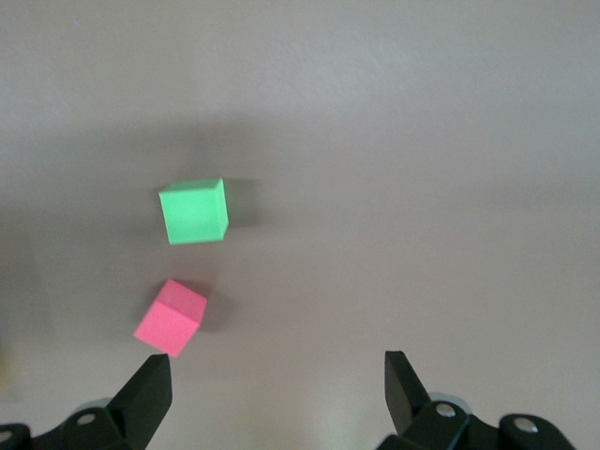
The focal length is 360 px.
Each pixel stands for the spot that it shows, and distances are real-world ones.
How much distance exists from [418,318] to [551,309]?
0.212m

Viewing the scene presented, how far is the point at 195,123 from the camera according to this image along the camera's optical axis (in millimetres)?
429

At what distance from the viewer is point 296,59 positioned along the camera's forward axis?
41.5 cm

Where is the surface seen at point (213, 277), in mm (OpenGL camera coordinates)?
(-122, -70, -496)

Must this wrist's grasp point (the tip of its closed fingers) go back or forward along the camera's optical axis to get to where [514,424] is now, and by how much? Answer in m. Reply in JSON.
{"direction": "back", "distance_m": 0.068}

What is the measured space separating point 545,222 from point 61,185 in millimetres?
642

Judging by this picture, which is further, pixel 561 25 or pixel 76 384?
pixel 76 384

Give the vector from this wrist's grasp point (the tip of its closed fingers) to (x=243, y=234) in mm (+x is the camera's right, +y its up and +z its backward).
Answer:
(-67, 49, -315)

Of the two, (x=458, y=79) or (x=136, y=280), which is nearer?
(x=458, y=79)

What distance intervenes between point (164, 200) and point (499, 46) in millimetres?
428

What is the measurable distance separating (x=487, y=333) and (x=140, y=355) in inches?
20.76

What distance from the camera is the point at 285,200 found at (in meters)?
0.468

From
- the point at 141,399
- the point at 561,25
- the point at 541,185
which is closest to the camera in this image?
the point at 141,399

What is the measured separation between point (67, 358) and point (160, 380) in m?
0.492

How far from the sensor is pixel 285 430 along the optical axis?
59.4 cm

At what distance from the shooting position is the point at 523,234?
51.0cm

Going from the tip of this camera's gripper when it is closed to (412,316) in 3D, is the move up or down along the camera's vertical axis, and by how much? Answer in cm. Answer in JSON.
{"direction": "down", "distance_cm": 7.4}

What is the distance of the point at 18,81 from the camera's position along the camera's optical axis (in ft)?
1.314

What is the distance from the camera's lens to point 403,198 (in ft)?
1.571

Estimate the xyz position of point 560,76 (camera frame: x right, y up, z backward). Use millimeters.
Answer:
(318, 185, -443)

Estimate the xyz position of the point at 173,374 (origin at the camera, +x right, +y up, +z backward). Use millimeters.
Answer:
(-193, -222, -542)

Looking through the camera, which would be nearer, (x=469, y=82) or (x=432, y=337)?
(x=469, y=82)

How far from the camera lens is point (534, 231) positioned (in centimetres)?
50.9

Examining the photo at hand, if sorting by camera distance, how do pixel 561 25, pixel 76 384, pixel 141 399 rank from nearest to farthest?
pixel 141 399
pixel 561 25
pixel 76 384

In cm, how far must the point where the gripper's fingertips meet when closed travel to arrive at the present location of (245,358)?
40.9

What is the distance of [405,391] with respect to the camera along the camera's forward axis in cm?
11.9

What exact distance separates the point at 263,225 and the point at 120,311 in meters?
0.237
